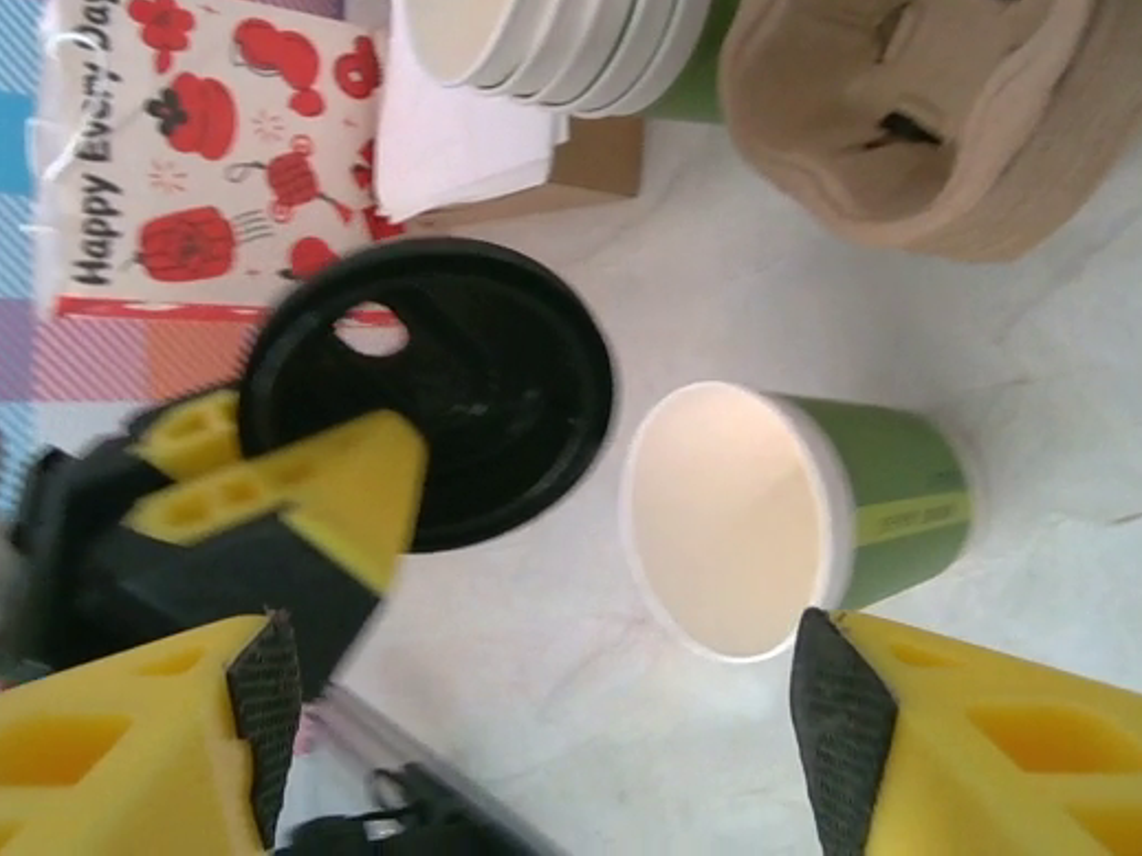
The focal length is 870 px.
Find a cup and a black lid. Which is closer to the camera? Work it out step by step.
Cup: at (771, 505), depth ≈ 33.6 cm
Black lid: at (502, 370), depth ≈ 21.2 cm
Comparison: 21.2 < 33.6
Closer: black lid
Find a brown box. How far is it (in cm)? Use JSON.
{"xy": [595, 168], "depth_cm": 45.4}
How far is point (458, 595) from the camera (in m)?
0.620
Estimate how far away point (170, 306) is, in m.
0.535
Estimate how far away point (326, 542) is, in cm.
18.8
